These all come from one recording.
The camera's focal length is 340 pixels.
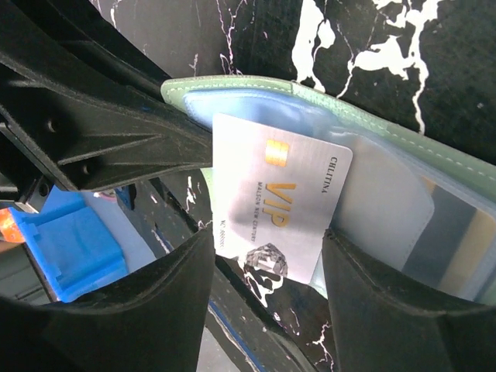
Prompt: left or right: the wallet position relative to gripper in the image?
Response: right

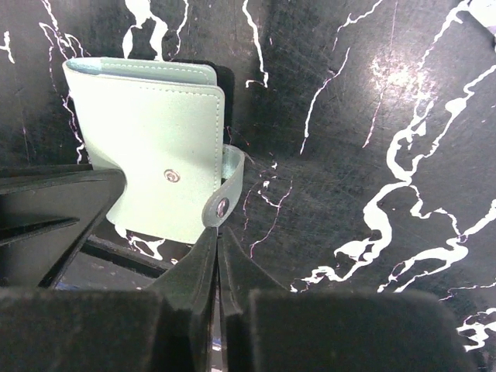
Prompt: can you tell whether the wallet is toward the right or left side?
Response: left

